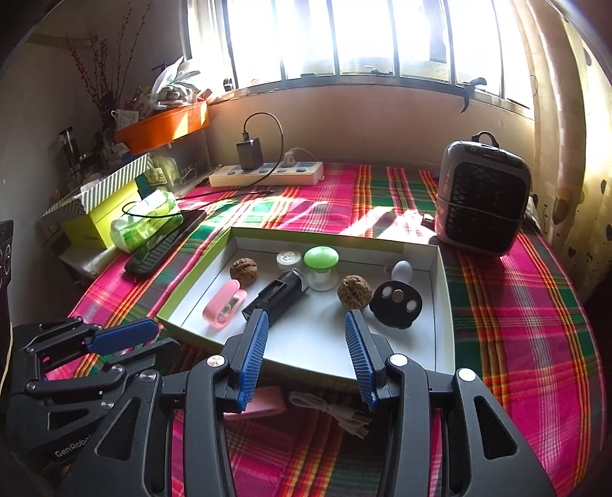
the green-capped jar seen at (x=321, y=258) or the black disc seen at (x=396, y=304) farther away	green-capped jar
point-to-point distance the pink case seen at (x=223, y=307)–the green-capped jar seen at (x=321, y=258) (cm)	10.3
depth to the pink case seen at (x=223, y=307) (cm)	20.6
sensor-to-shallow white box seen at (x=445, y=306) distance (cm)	16.3
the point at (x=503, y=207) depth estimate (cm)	18.6
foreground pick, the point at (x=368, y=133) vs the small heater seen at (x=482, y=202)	small heater seen at (x=482, y=202)
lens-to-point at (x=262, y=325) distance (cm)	10.8
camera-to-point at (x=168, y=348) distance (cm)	12.2
